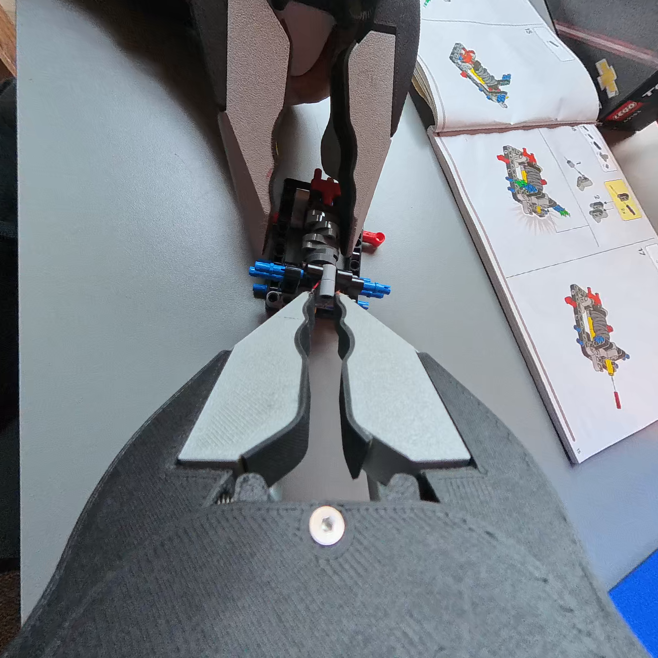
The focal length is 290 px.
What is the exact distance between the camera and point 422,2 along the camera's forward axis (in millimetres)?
273

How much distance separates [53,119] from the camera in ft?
0.566

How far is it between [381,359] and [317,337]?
9.2 centimetres

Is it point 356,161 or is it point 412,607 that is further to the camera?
point 356,161

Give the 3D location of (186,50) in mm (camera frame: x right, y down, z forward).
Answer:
(-101, -200, 205)

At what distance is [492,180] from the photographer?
240 millimetres

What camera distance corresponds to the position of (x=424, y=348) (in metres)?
0.197

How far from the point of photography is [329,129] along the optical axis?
0.176 m

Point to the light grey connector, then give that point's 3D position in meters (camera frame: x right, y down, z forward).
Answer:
(326, 281), at (-0.001, -0.023, 0.141)

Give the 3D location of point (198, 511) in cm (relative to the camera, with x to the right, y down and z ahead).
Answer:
(-2.3, 3.2, 5.2)

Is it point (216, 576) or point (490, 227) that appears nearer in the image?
point (216, 576)

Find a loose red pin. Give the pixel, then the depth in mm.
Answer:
(373,237), 195 mm

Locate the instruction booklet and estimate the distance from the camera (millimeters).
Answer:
(543, 239), 238 millimeters

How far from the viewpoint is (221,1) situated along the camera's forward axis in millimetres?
107

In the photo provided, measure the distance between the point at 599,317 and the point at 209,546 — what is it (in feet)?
0.989

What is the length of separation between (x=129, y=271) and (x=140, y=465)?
0.139 metres

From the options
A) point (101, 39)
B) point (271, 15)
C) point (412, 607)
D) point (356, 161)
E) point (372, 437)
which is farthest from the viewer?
point (101, 39)

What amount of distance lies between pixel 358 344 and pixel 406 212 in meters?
0.158

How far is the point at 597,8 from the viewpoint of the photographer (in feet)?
0.932

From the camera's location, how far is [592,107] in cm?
27.9
